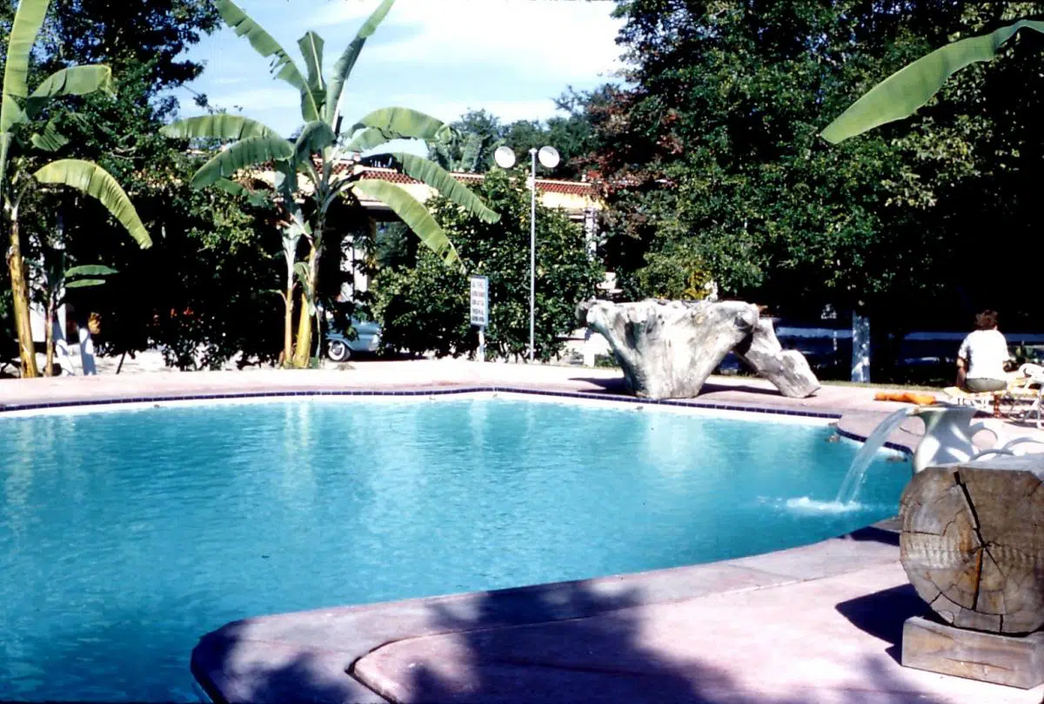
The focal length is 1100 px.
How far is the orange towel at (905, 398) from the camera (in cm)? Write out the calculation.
Endpoints: (874, 393), (937, 400)
True size ≈ 40.8 cm
Size in the image = √((937 - 874)² + (400 - 393)²) = 63 px
Distance = focal length · true size / size in the image = 1100 · 40.8 / 63 = 712.4 cm
